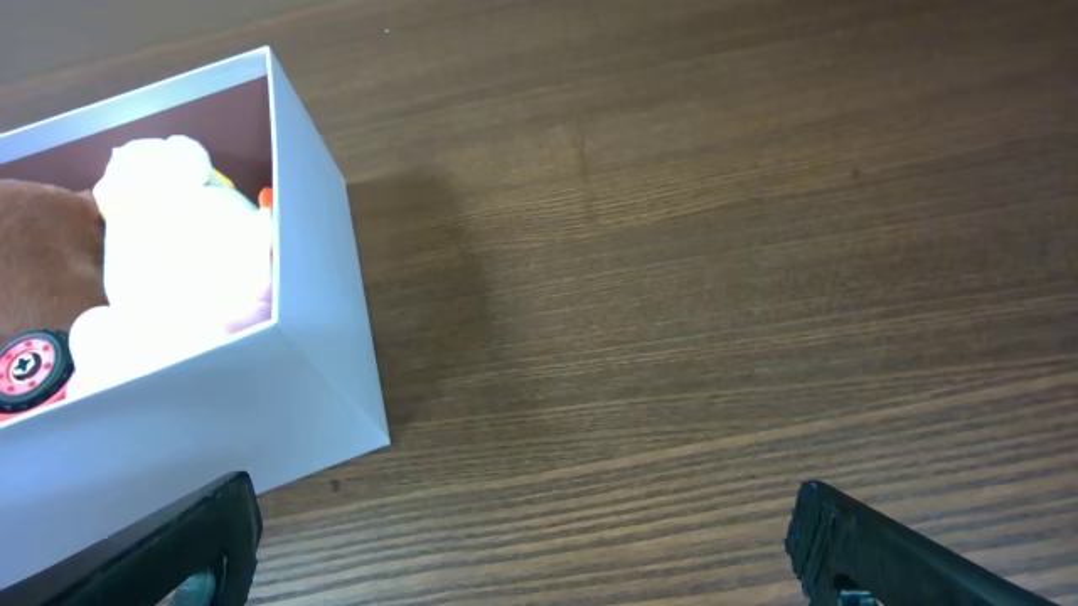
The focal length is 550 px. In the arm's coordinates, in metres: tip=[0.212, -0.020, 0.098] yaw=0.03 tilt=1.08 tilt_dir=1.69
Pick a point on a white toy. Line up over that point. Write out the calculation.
White toy: at (189, 243)
Where the gripper would land: (585, 604)
Error right in the picture ≈ -0.150 m
Error up in the picture ≈ 0.123 m
Picture right, in the arm's axes = (cos(yaw), sin(yaw)) = (cos(0.03), sin(0.03)) = (1.000, 0.030)
Picture up, in the arm's axes = (-sin(yaw), cos(yaw)) = (-0.030, 1.000)
Move = error right × picture right + error up × picture up = -0.150 × (1.000, 0.030) + 0.123 × (-0.030, 1.000) = (-0.154, 0.118) m
New position = tip + move = (0.212, -0.020) + (-0.154, 0.118) = (0.058, 0.098) m
Distance to move = √((-0.154)² + 0.118²) = 0.194 m
Lined up before the move (within 0.02 m)? 0.194 ≥ 0.02, so no
